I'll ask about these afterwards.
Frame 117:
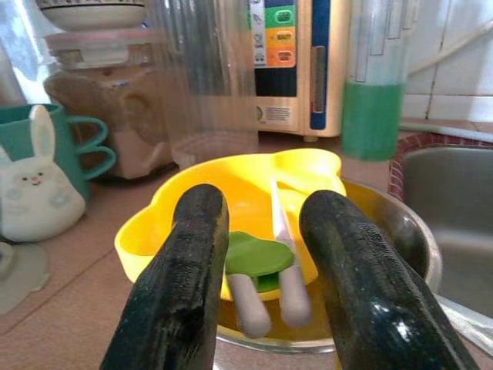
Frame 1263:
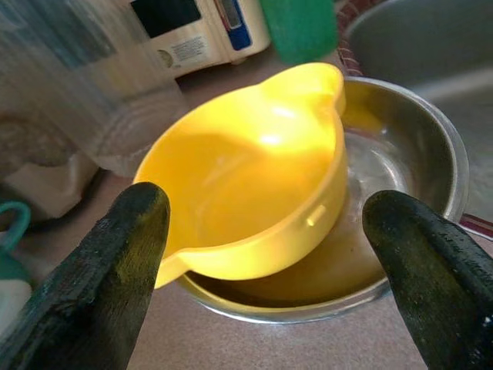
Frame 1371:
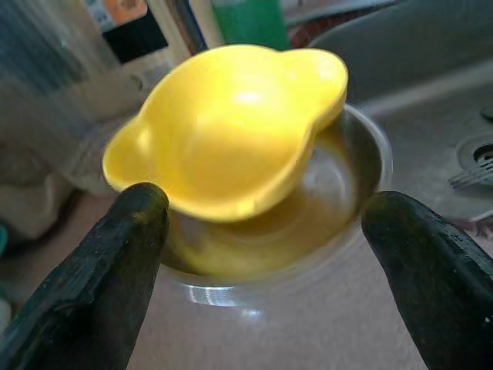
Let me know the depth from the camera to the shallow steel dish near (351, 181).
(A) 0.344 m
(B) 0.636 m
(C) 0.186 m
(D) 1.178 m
(C) 0.186 m
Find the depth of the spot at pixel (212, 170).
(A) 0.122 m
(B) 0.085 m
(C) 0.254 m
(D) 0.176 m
(D) 0.176 m
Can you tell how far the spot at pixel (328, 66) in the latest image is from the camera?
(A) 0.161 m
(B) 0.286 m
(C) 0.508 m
(A) 0.161 m
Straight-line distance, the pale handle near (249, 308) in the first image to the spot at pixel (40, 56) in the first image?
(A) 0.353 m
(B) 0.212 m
(A) 0.353 m
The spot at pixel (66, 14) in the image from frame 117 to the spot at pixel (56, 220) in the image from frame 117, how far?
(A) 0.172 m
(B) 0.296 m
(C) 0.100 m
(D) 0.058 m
(A) 0.172 m
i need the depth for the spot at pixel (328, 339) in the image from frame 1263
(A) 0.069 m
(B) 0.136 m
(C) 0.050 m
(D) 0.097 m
(B) 0.136 m
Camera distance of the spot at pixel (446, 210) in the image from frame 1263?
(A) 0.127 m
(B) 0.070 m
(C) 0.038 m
(A) 0.127 m
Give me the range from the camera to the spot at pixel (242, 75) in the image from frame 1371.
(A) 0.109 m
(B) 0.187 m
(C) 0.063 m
(B) 0.187 m
